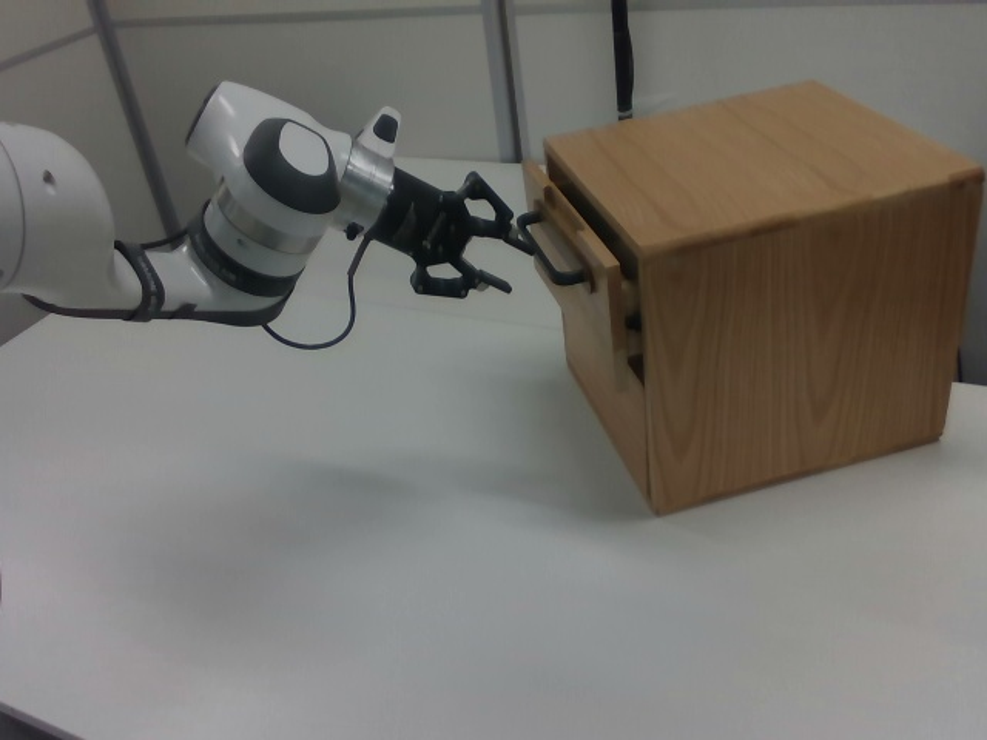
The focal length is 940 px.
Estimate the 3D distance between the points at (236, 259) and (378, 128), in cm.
21.0
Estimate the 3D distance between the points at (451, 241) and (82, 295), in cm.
38.9
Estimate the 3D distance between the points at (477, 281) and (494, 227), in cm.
6.1
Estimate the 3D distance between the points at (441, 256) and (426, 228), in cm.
4.6
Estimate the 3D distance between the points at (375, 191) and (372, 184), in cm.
0.8
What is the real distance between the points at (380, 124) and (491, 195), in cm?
12.9
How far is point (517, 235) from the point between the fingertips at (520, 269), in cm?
4.3
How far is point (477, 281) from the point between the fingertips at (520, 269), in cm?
5.3
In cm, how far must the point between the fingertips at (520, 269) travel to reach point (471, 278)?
5.9
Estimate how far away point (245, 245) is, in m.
0.786
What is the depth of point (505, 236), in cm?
97.2
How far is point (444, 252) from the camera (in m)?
0.953
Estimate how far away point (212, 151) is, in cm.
80.4
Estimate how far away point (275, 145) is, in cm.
77.3
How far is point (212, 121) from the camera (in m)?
0.808
